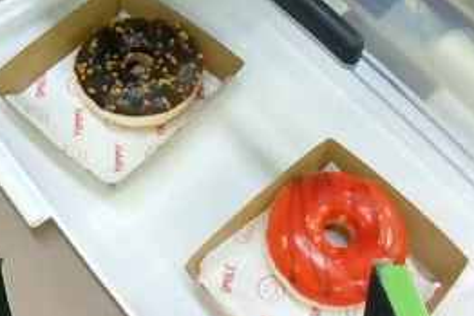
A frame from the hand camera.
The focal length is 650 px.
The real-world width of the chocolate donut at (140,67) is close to 9.1 cm.
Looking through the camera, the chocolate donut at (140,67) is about 47.7 cm away.
